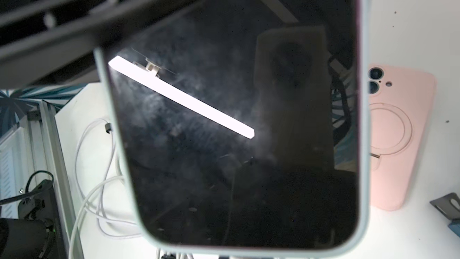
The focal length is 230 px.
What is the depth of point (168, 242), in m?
0.072
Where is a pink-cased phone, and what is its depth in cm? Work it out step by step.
Position in the image: (401, 100)
Edge pixels: (402, 67), (402, 205)
Apparent size = 205 - 67 = 138 px
True size ≈ 14.7 cm
Distance from the camera = focal length · true size / apparent size = 230 · 14.7 / 138 = 24.5 cm
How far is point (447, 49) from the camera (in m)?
0.271
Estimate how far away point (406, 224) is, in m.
0.227
